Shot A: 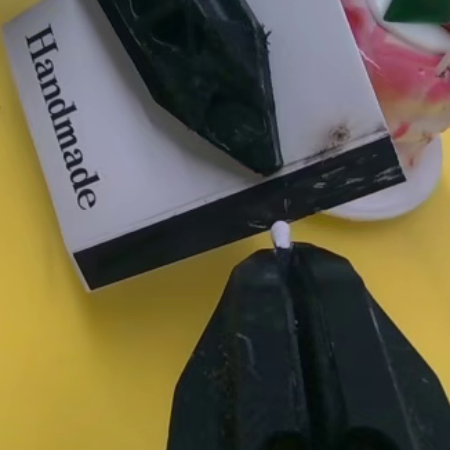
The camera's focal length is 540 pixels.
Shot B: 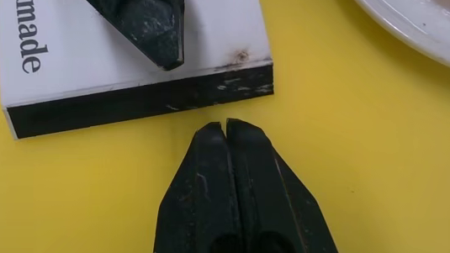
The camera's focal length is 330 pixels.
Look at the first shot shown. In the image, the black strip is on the right.
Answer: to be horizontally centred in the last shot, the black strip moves right.
